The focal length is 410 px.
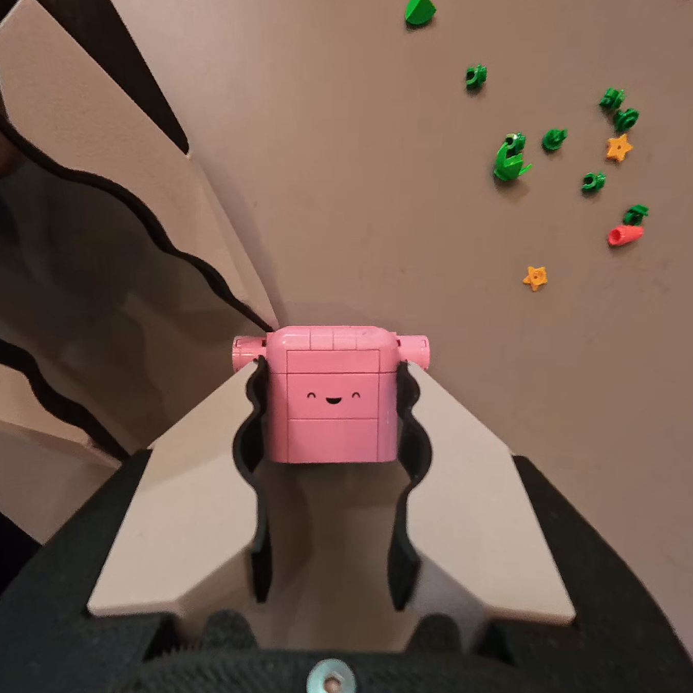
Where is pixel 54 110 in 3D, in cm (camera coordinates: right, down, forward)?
(-6.8, -5.4, 10.3)

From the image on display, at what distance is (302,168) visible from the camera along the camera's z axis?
182 millimetres

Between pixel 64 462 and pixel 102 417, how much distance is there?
2.7 cm

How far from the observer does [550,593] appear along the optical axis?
0.061m

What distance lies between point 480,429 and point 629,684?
0.055 meters

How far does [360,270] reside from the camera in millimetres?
183

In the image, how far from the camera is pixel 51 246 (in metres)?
0.175

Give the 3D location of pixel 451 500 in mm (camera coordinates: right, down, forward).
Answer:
(20, 30, 78)

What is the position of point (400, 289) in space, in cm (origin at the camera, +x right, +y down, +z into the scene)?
(2.3, -2.3, 18.4)

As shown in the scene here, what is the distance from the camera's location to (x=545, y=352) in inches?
7.36

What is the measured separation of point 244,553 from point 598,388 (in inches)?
7.07

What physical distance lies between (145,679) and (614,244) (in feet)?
0.695

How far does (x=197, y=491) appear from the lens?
77 millimetres

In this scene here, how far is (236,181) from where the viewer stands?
18.0 cm

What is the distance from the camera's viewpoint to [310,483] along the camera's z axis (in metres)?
0.181

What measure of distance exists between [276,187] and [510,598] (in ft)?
0.552

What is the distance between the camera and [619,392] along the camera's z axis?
0.618 feet

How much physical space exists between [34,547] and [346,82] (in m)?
0.243
